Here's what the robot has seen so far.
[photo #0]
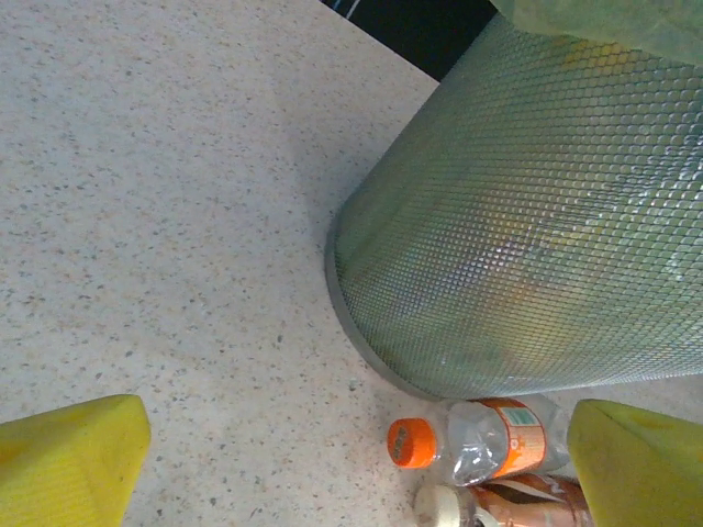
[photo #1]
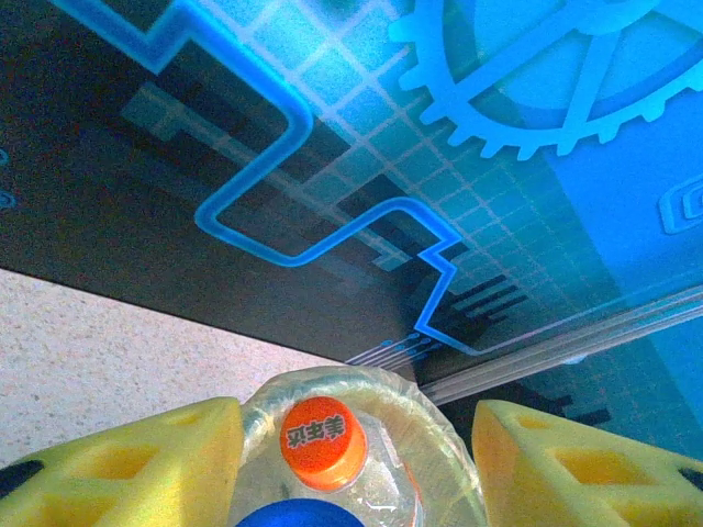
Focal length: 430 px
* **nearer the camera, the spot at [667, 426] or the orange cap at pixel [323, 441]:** orange cap at pixel [323, 441]
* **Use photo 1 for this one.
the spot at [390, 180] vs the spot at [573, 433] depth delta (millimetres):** 291
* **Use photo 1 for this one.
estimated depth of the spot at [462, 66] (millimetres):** 284
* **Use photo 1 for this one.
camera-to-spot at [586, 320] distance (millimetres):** 724
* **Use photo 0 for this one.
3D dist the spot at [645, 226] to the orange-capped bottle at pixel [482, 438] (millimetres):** 181
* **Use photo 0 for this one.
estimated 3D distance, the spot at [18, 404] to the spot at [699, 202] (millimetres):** 314
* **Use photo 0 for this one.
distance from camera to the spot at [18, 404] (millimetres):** 213
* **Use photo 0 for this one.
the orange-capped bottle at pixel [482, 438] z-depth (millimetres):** 287
